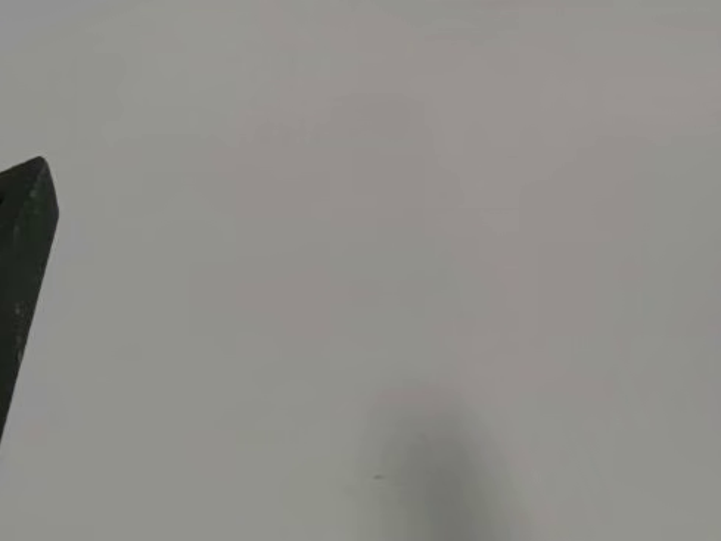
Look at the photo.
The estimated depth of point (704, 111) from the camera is 26.8 cm.
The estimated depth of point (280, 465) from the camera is 20.3 cm.
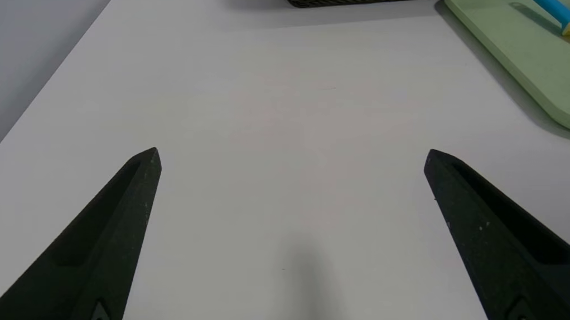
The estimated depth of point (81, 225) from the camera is 8.0 cm.
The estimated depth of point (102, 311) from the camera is 7.2 cm.
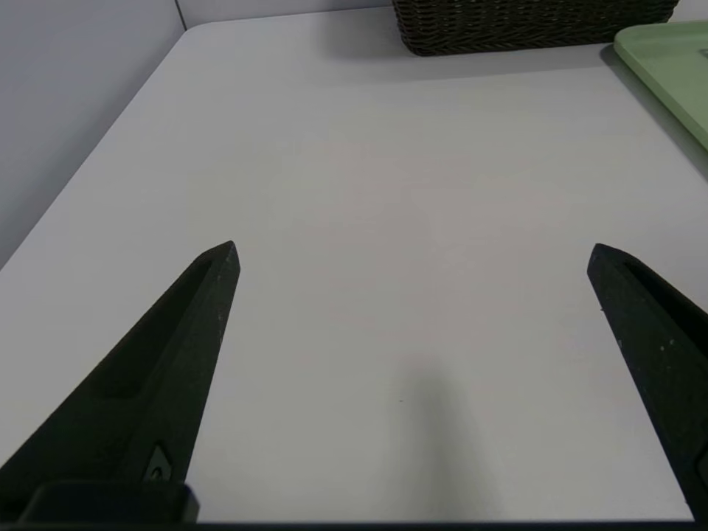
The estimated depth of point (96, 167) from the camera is 36.1 cm.
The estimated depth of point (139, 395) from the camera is 7.4 cm.
